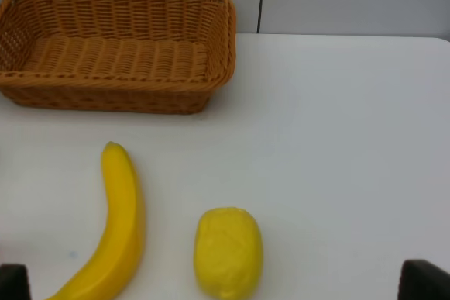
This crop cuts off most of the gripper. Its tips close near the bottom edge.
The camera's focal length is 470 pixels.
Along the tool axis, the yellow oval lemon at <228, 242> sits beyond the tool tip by 8.8 in.
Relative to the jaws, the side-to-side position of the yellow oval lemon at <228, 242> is 0.7 in right.
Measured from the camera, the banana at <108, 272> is 15.1 in away.
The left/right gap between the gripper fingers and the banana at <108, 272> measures 3.2 in left.
